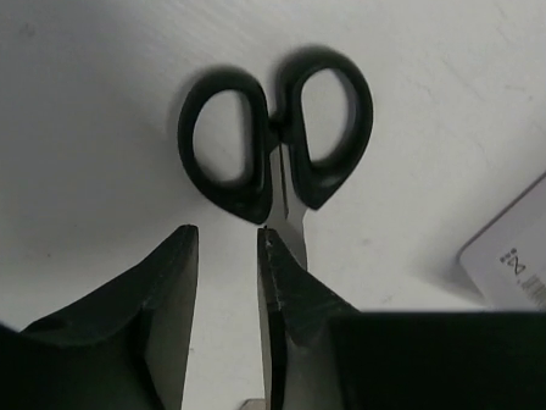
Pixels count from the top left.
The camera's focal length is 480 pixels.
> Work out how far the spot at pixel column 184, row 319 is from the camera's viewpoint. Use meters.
0.129
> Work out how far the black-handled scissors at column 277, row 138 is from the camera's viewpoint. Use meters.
0.156
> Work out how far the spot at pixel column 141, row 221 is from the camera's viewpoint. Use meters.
0.172
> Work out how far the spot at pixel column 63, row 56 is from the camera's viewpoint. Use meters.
0.127
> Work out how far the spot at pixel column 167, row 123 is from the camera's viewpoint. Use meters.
0.150
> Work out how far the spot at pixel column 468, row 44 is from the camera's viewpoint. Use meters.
0.162
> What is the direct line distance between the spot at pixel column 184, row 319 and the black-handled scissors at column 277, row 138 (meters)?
0.064
